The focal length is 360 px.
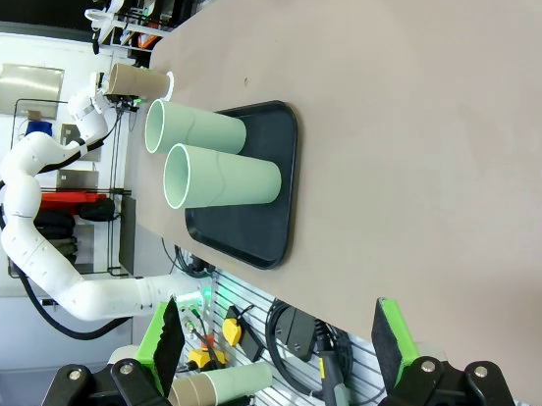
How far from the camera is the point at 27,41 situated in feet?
10.538

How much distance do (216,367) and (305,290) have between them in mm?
567

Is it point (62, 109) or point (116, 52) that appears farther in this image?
point (116, 52)

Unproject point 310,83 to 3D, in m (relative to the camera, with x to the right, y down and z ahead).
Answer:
(0.058, -0.173, 0.493)

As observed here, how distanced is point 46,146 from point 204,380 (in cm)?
73.5

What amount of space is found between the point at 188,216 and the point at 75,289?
1.213 ft

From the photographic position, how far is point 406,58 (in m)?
0.370

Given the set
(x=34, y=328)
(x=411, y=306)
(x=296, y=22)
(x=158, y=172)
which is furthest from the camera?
(x=34, y=328)

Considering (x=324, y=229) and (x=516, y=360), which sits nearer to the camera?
(x=516, y=360)

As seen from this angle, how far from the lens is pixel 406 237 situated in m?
0.372

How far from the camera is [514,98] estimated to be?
27.3cm

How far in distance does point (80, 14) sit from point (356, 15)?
14.924ft

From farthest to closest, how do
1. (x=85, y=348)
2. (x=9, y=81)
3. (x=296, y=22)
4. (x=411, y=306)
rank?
(x=85, y=348) → (x=9, y=81) → (x=296, y=22) → (x=411, y=306)

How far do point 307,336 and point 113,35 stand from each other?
3.552 metres

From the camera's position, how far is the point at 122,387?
0.287ft

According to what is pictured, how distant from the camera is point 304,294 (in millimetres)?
494

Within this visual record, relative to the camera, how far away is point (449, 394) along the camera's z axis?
86mm

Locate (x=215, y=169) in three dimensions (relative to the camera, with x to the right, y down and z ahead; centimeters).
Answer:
(-7.2, -4.4, 45.7)

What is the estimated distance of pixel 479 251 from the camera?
305 millimetres

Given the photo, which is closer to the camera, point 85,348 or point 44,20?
point 44,20

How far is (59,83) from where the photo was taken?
351.2cm

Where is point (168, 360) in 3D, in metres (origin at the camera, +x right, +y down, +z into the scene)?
(-0.038, 0.058, 0.118)

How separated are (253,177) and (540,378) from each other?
17.19 inches
